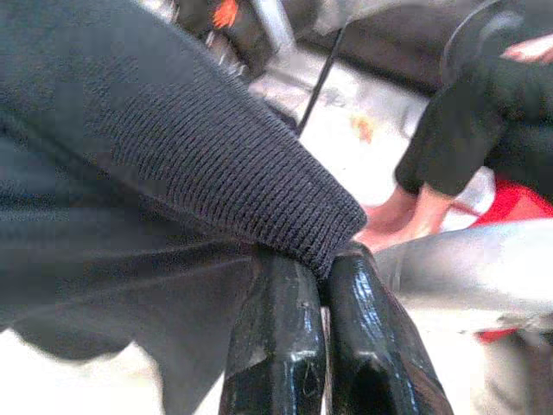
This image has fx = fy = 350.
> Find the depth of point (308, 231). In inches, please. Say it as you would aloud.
three inches
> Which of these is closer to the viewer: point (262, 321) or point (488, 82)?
point (262, 321)
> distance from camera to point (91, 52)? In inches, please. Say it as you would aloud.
four inches
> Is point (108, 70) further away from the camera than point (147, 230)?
no
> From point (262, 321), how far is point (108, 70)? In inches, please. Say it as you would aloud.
three inches
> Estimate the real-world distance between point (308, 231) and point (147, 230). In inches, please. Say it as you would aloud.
three inches
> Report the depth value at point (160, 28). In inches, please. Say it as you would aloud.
four inches
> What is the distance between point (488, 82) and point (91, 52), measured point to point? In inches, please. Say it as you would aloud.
thirty-one inches
